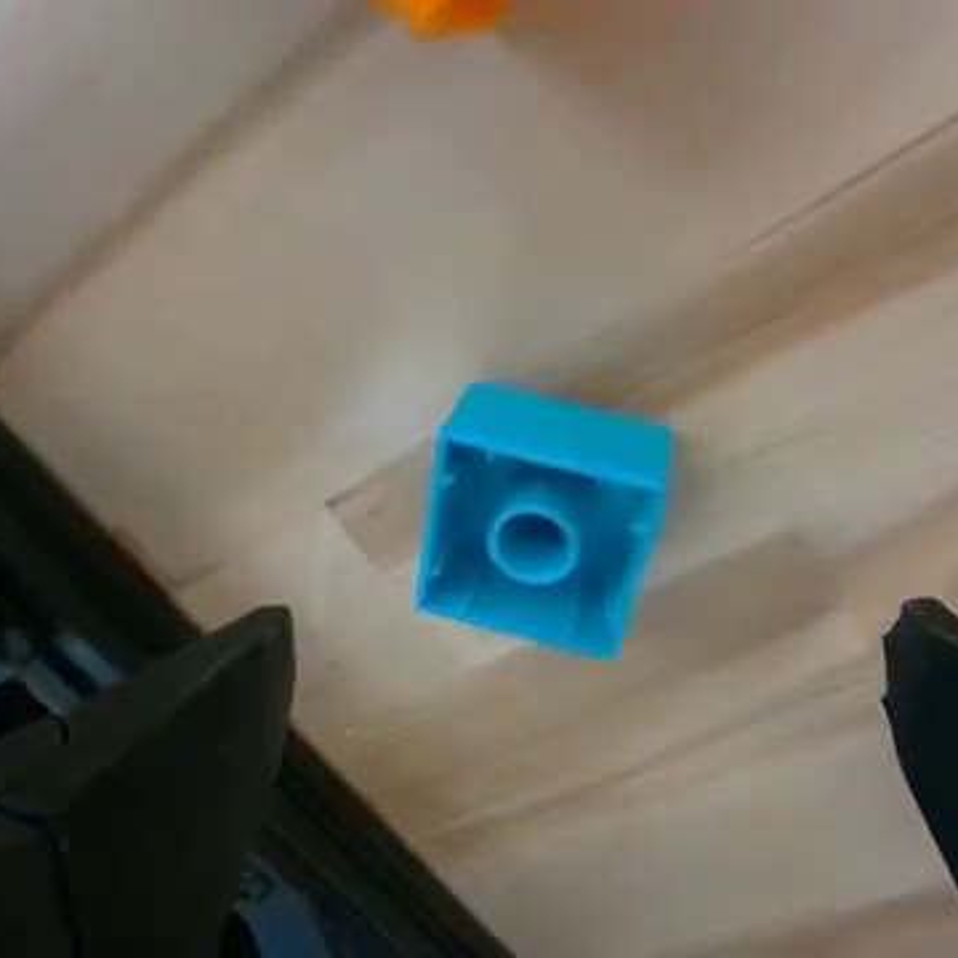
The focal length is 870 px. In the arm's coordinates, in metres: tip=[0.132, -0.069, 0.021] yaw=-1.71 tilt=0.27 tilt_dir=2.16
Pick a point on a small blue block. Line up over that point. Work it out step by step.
Small blue block: pixel (544, 517)
Spot straight below the gripper: (600, 549)
Error right in the image: about -0.009 m
Error up in the image: about 0.005 m
Image right, in the arm's axes = (cos(yaw), sin(yaw)) = (cos(-1.71), sin(-1.71)) = (-0.139, -0.990)
Image up, in the arm's axes = (-sin(yaw), cos(yaw)) = (0.990, -0.139)
Move = error right * image right + error up * image up = -0.009 * (-0.139, -0.990) + 0.005 * (0.990, -0.139) = (0.006, 0.008) m
New position = tip + move = (0.132, -0.069) + (0.006, 0.008) = (0.138, -0.061) m
Length of the move = sqrt(0.006^2 + 0.008^2) = 0.010 m
Lined up before moving (within 0.02 m)? 0.010 < 0.02, so yes
